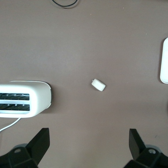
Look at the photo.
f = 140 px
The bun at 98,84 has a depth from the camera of 64cm.
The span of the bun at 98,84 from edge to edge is 4cm.
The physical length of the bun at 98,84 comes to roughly 7cm.
